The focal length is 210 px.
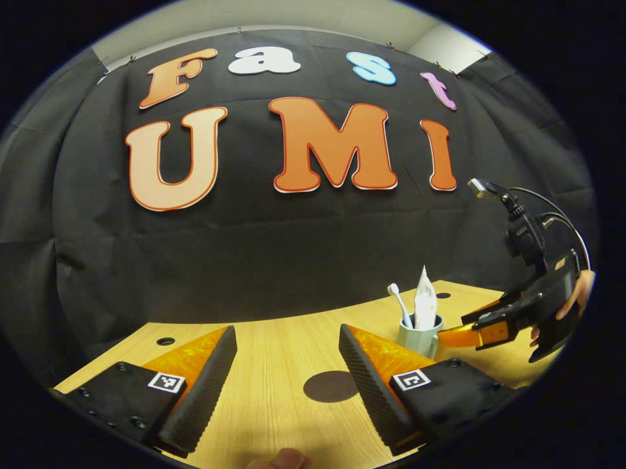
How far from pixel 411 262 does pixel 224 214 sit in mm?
611

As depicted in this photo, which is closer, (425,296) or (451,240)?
(425,296)

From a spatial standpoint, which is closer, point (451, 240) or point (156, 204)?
point (156, 204)

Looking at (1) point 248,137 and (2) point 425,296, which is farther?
(1) point 248,137

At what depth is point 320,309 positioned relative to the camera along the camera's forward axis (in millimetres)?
590

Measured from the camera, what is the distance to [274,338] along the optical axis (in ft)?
1.55

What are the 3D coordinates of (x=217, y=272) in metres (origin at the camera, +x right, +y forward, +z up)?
(-0.241, 0.482, -0.110)

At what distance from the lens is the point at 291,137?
49.5 centimetres

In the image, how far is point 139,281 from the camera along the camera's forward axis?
414mm

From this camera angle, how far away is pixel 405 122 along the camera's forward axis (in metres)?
0.60

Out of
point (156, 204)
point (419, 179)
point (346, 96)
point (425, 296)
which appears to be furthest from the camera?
point (419, 179)

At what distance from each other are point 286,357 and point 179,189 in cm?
52.6

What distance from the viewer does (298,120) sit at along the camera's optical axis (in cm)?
49.4

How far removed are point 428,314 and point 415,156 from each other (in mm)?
591

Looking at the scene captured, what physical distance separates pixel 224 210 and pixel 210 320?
35.5cm

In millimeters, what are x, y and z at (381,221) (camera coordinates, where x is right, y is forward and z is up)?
(207, 609, 44)

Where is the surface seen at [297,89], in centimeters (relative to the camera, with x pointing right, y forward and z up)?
(-2.8, 48.7, 49.8)

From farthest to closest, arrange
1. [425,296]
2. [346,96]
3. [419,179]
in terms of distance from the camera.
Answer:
[419,179], [346,96], [425,296]

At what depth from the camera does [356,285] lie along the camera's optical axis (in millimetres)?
608

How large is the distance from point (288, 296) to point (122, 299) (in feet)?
1.69

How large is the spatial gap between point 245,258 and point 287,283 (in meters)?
0.14

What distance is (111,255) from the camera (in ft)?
1.23

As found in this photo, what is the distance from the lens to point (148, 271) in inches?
16.62
